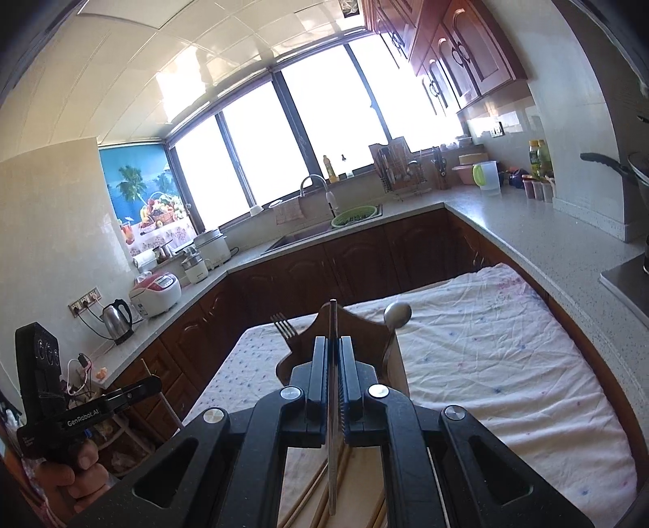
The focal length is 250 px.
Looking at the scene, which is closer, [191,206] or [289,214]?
[289,214]

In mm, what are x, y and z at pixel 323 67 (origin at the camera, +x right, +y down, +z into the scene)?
(-57, -1780, 1546)

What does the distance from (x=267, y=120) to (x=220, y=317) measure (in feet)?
5.51

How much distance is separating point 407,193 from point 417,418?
1.70 metres

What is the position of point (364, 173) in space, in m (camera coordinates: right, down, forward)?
(0.257, -0.772, 1.713)

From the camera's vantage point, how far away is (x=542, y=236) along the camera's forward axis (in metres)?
0.47

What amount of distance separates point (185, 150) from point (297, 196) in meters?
1.44

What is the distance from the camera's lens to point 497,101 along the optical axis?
0.79 meters

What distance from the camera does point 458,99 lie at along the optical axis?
0.93 meters

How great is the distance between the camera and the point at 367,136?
1753mm

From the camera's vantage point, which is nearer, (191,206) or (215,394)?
(215,394)

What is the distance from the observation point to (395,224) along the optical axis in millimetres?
1290

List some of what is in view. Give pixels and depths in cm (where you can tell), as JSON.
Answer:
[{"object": "wooden holder", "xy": [365, 329], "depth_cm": 30.2}, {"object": "fork", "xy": [283, 327]}, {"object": "spoon", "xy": [398, 314], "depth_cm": 28.7}]

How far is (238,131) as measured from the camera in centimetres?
191.3

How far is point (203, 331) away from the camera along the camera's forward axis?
4.265 feet

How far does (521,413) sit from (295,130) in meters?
2.21

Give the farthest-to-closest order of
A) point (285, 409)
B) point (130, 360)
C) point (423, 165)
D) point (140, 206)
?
point (140, 206) → point (423, 165) → point (130, 360) → point (285, 409)

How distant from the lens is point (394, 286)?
1437 mm
